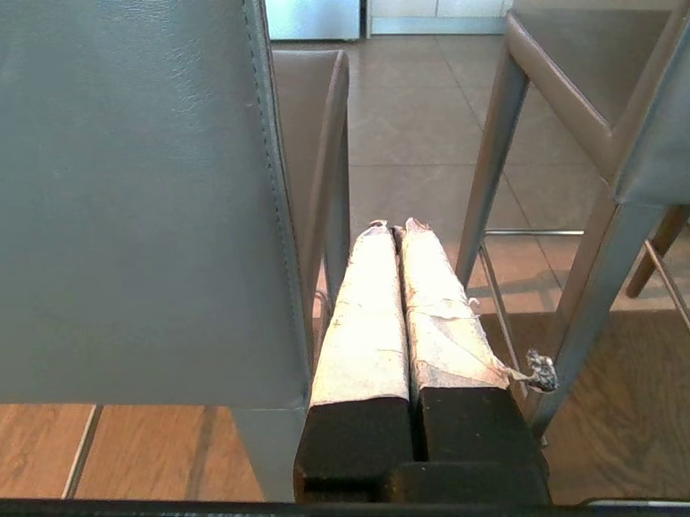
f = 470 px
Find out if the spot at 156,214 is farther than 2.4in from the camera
Yes
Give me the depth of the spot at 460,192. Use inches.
50.3in
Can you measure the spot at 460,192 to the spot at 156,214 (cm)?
120.6cm
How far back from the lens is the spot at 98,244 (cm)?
15.5cm
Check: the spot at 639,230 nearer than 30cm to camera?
No
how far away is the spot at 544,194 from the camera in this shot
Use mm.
1261mm
